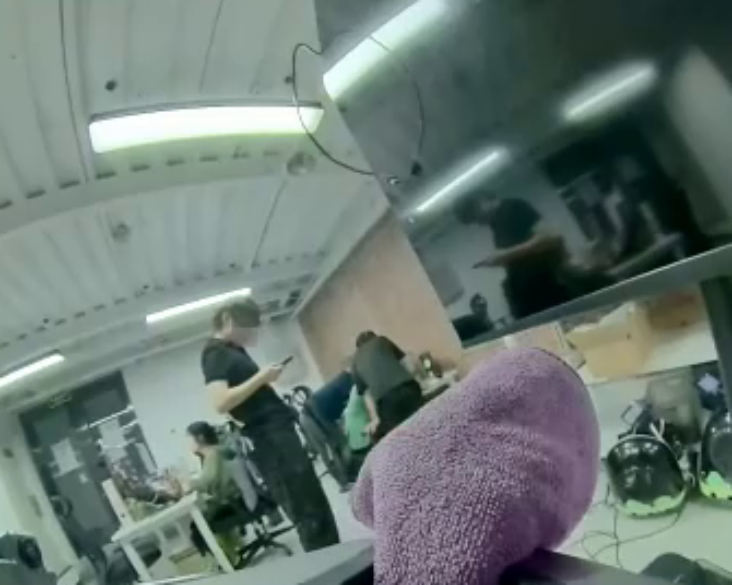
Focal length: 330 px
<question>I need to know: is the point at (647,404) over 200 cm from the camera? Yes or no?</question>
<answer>no</answer>
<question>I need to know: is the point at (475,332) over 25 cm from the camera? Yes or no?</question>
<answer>yes</answer>
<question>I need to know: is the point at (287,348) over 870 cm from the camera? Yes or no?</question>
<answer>no</answer>
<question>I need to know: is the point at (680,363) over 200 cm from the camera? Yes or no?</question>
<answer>no</answer>
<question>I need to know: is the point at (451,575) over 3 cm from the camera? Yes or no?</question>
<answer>yes</answer>
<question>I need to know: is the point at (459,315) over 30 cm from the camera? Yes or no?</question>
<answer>yes</answer>
